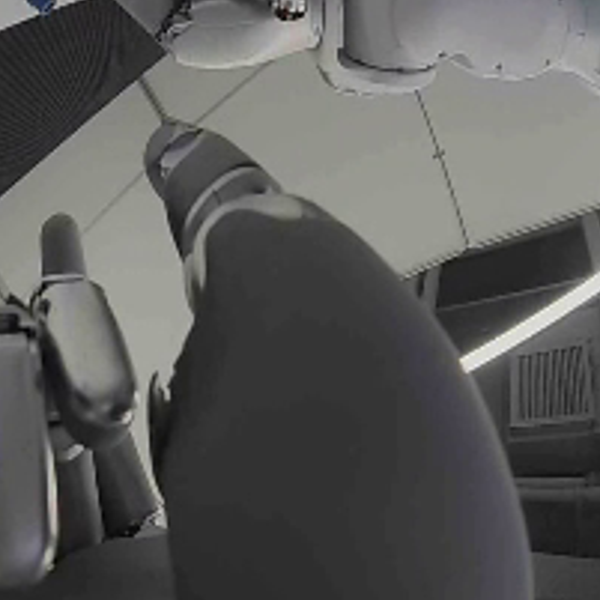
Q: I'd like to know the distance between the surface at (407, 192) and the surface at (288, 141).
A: around 17.9 in
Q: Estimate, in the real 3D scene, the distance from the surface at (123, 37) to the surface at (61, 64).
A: around 7.1 in
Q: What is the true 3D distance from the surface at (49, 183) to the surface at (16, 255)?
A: around 9.0 in
